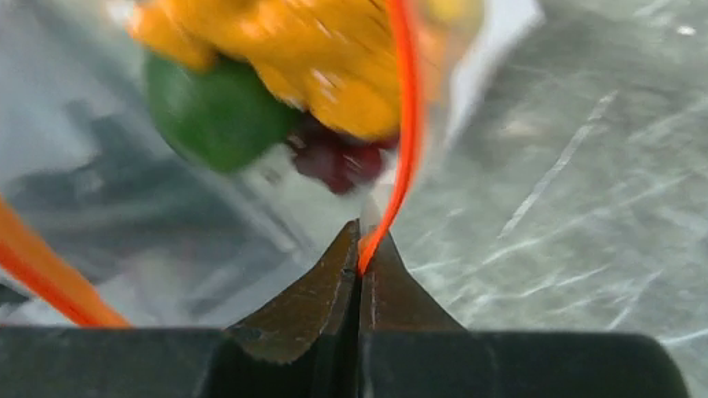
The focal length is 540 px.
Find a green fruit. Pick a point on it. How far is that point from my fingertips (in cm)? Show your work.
Where the fingertips would meet: at (365, 234), depth ≈ 14.9 cm
Green fruit: at (220, 118), depth ≈ 21.4 cm
Ahead = object depth − fingertip depth = 21.4 − 14.9 = 6.5 cm
Right of the fingertips ≈ -6.0 cm
Down from the fingertips ≈ -3.8 cm
Total distance = √(ahead² + right² + down²) = √(6.5² + (-6.0)² + (-3.8)²) = 9.6 cm
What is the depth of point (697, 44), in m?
0.259
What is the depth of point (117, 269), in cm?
45.0
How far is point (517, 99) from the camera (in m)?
0.308
